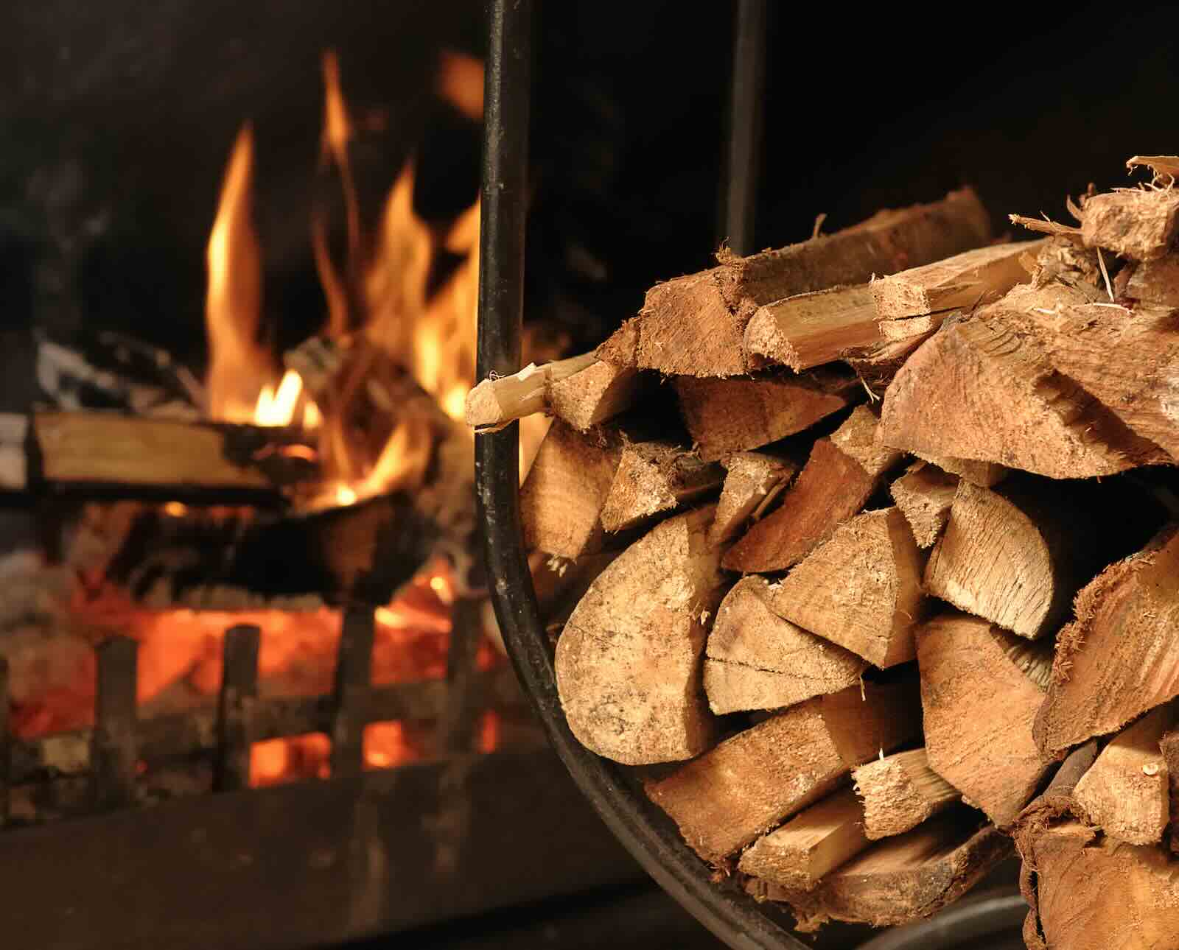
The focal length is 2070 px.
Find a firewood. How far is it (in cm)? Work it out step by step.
Position in the image: (771, 277)
Edges: (598, 355), (980, 206)
Apparent span = √((980 − 598)² + (355 − 206)²) = 410 px
True span ≈ 21.6 cm
Distance = focal length × true span ÷ apparent span = 2070 × 21.6 ÷ 410 = 109.1 cm
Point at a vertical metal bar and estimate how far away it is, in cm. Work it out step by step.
Position in the image: (116, 724)
Edges: (112, 808), (118, 637)
Apparent span = √((118 − 112)² + (808 − 637)²) = 171 px
True span ≈ 12.2 cm
Distance = focal length × true span ÷ apparent span = 2070 × 12.2 ÷ 171 = 147.7 cm
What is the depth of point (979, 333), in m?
0.959
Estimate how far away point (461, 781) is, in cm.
162.1
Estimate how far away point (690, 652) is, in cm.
110.8
